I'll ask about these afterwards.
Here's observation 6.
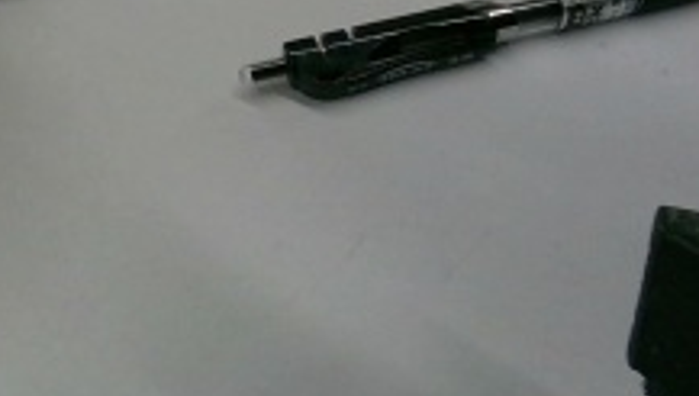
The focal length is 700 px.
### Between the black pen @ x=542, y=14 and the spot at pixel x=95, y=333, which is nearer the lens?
The spot at pixel x=95, y=333

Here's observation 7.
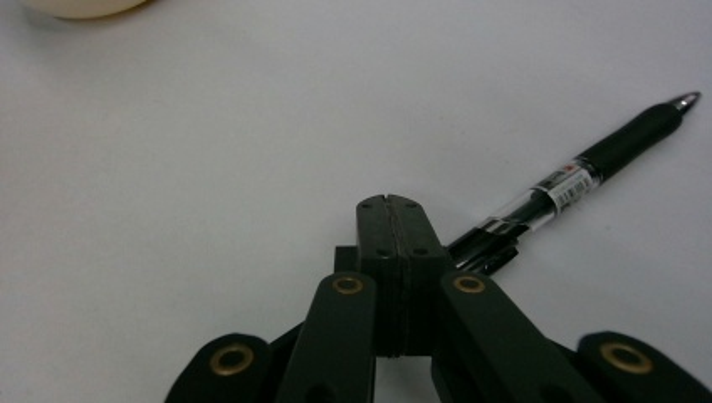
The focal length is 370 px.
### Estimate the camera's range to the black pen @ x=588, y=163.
11.8 cm

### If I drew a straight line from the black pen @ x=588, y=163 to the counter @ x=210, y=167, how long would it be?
13.2 cm

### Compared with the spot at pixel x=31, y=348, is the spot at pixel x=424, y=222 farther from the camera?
No

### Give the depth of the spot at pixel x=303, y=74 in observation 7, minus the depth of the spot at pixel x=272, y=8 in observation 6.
-3.5 cm

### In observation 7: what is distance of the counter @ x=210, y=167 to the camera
13.8 cm

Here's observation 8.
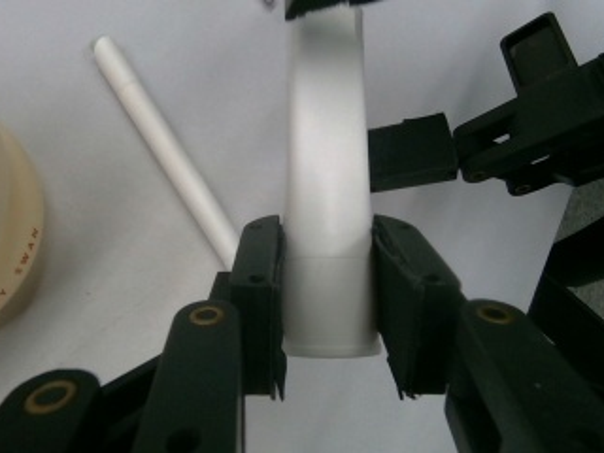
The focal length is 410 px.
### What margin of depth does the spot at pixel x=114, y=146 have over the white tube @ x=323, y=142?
9.7 cm

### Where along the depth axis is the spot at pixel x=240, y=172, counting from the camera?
19.5 cm

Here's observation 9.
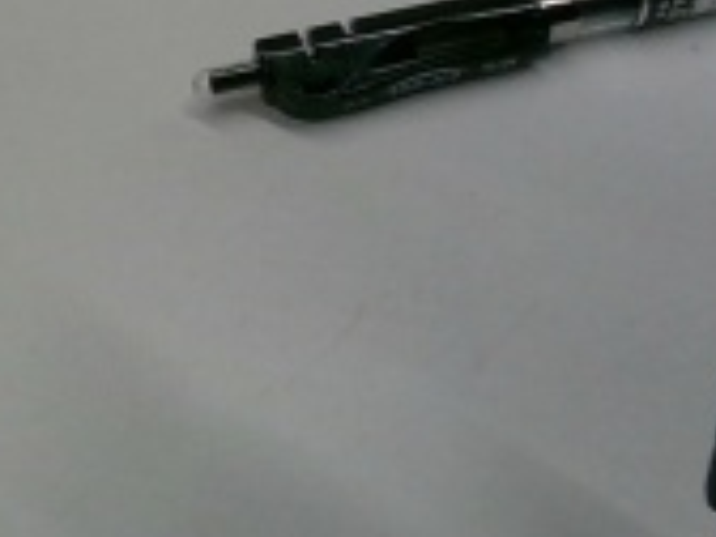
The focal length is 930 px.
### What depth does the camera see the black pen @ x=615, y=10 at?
17.1 cm

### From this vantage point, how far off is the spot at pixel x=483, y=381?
13.7 cm

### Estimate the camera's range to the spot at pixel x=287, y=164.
15.8 cm

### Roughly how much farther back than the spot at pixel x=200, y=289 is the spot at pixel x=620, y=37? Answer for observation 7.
3.2 cm

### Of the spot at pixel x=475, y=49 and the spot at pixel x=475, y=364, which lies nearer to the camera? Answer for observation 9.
The spot at pixel x=475, y=364

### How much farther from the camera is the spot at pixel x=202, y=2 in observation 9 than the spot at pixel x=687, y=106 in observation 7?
5.0 cm

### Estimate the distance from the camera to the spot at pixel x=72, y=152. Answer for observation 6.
16.2 cm

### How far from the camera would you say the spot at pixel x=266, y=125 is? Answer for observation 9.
16.3 cm

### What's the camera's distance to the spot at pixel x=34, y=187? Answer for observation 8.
15.2 cm

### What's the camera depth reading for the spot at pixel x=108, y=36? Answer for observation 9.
17.6 cm

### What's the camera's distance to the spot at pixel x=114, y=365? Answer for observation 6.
13.2 cm

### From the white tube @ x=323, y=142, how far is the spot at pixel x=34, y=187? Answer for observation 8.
12.6 cm

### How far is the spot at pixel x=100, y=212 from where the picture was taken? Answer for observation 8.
17.3 cm

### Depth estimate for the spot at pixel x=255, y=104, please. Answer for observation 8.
20.7 cm

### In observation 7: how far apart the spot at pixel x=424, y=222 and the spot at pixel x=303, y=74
9.8 cm

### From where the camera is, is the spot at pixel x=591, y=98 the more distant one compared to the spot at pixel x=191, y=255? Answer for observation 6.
Yes

